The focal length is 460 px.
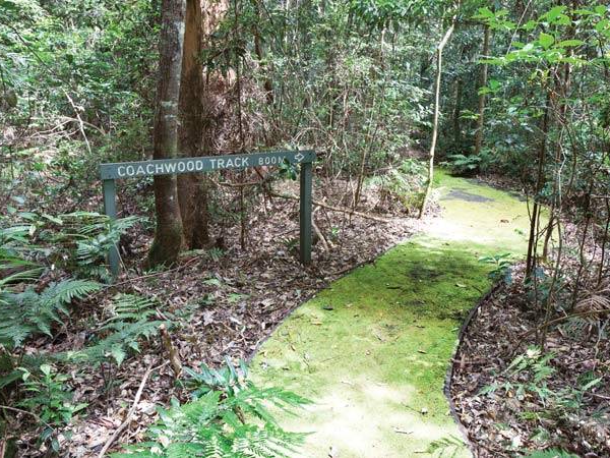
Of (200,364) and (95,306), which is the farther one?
(95,306)

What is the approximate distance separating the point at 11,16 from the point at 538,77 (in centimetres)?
623

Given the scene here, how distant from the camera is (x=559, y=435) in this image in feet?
9.78

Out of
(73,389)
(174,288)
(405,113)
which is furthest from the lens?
(405,113)

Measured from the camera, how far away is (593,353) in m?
3.97

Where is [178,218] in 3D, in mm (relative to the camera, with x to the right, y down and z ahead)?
(-1483, -126, 5554)

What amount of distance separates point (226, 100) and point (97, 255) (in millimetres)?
3306

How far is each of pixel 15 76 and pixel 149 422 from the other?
14.1 ft

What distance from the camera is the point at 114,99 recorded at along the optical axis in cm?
813

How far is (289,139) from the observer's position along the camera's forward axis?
7241mm

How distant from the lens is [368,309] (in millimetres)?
4976

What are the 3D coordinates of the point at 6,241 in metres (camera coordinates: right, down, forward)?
(-1.83, 0.08, 2.97)

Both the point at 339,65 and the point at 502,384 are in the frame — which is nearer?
the point at 502,384

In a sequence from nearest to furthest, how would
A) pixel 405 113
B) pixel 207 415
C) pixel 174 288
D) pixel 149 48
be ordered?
pixel 207 415, pixel 174 288, pixel 149 48, pixel 405 113

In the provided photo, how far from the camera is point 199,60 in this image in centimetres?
584

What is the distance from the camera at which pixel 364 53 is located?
8.60 m

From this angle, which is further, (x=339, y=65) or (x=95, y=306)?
(x=339, y=65)

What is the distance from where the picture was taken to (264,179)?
248 inches

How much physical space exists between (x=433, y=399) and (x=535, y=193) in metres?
2.50

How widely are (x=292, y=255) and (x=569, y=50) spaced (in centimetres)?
395

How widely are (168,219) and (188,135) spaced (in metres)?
1.36

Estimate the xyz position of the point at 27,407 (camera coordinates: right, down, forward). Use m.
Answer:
(-1.75, 1.13, 3.04)

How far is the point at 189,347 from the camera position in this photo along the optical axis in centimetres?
396
